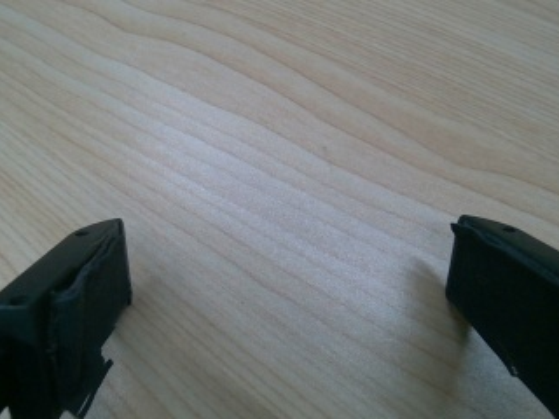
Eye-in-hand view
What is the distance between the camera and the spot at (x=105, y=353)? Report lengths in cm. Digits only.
9
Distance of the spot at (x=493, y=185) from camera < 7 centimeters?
no
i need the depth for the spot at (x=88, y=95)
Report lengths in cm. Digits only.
13
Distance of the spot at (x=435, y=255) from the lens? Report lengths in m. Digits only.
0.11
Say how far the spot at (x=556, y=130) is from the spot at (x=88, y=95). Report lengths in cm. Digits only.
16
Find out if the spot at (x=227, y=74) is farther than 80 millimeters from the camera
yes
